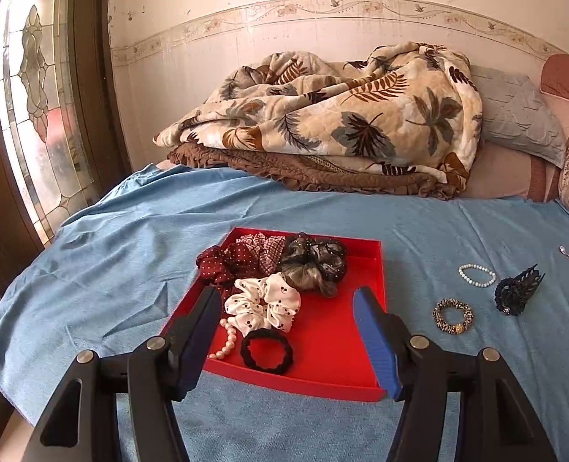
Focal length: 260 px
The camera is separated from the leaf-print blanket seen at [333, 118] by 53.6cm.
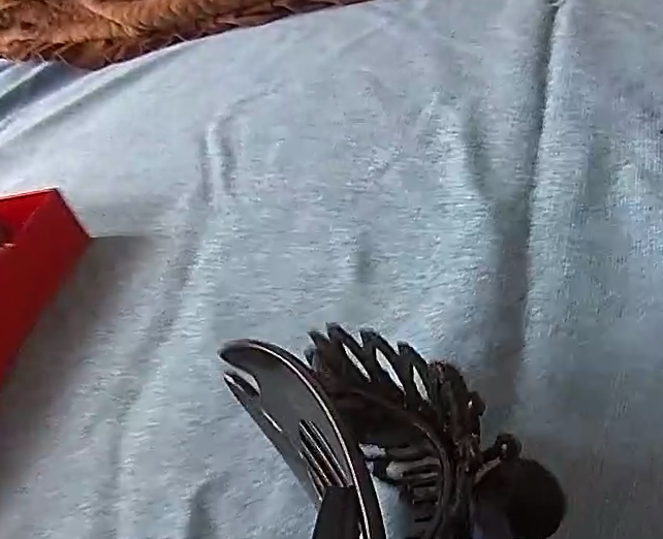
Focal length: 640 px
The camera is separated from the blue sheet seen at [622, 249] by 19.9cm.
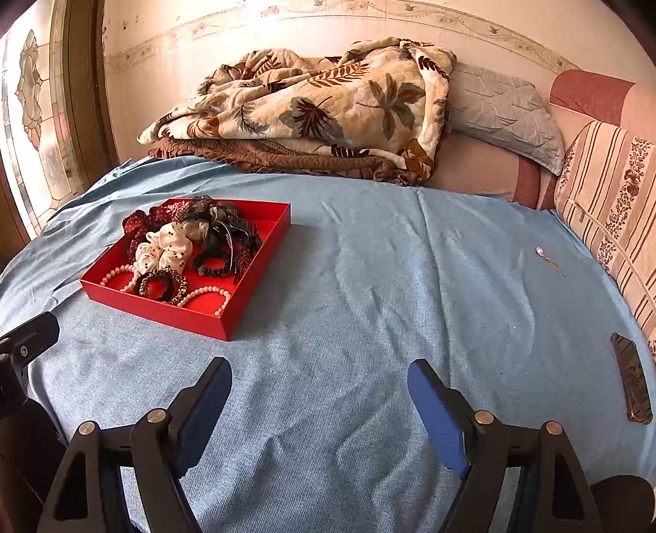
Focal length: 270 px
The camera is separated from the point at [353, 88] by 50.1cm.
